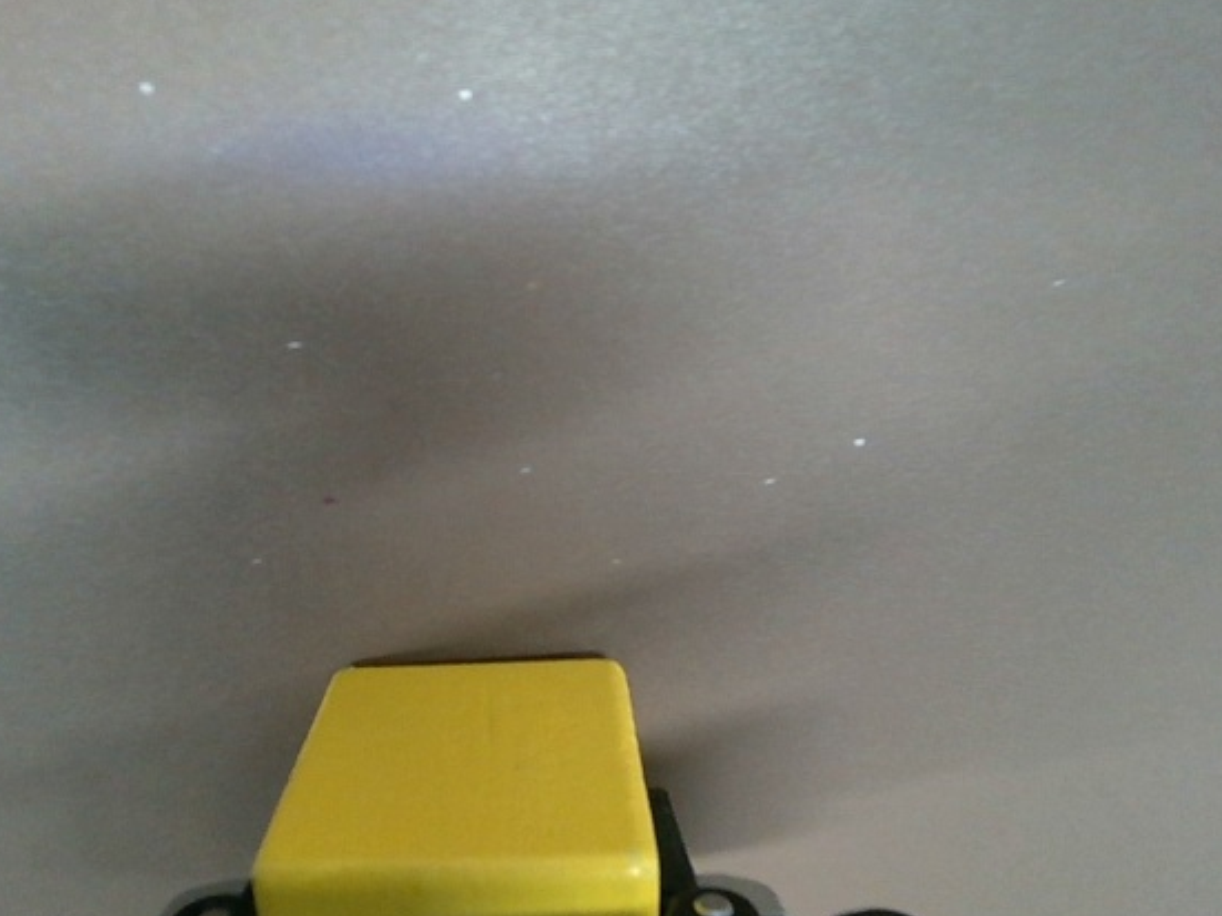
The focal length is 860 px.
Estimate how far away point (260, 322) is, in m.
0.13
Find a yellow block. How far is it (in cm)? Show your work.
Pixel: (455, 877)
Opposite edges: (260, 855), (655, 855)
Size in the image = 655 − 260 = 395 px
Actual size ≈ 5.1 cm
Distance from the camera = focal length × actual size / size in the image = 860 × 5.1 / 395 = 11.1 cm
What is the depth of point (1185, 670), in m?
0.16
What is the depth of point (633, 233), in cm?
12.8
